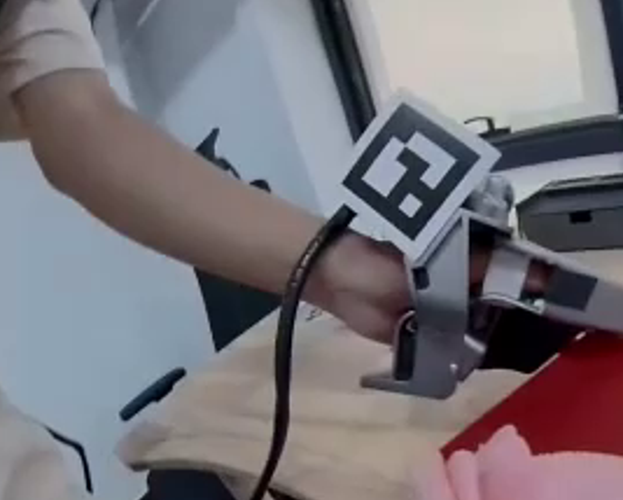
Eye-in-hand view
Now determine: the spot at pixel <374, 419> or the spot at pixel <593, 115>, which is farther from the camera?
=> The spot at pixel <593, 115>
Relative to the spot at pixel <390, 484>, how far back does the spot at pixel <311, 372> sit?
=> Approx. 0.224 m
Need depth of the spot at pixel <285, 73> from the camera.
=> Approx. 1.186 m
How far apart are the spot at pixel <505, 139> and the spot at pixel <173, 321> in real space, point to point?
=> Approx. 1.258 m
What's the depth of the spot at pixel <173, 321> in this frame?
=> Approx. 1.339 m
How far is the spot at pixel <505, 139> from where the picture was taken?
=> Approx. 0.982 m
